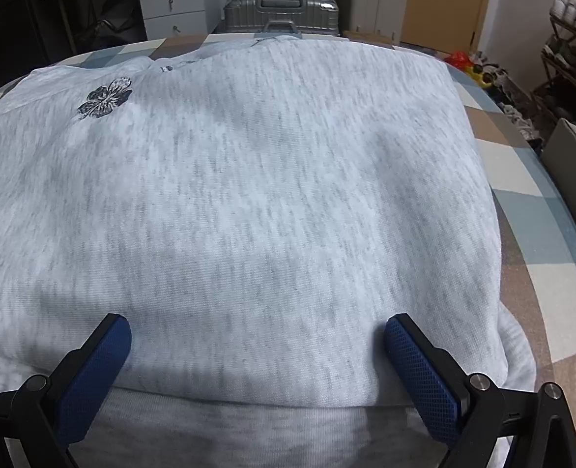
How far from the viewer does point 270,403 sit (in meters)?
0.093

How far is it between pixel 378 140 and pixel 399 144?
11mm

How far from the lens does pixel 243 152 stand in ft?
0.442

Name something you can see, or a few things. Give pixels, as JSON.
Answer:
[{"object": "checked bed", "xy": [555, 203]}]

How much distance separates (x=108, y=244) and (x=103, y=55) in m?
0.380

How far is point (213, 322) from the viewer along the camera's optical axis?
10.1cm

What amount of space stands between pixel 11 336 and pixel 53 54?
2.009m

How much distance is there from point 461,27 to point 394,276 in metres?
2.246

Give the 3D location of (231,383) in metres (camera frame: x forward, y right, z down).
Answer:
(0.093, -0.018, 0.051)

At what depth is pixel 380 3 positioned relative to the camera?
1.074 meters

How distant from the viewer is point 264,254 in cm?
11.3

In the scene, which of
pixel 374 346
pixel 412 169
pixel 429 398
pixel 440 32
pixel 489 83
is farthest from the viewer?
pixel 440 32

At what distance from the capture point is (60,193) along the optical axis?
118 millimetres

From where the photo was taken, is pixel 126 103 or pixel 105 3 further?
pixel 105 3

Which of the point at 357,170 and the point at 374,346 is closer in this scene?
the point at 374,346

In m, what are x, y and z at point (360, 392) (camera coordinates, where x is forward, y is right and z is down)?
(0.096, 0.027, 0.056)

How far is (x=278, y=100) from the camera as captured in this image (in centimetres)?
14.7

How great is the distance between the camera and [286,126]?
14.2cm
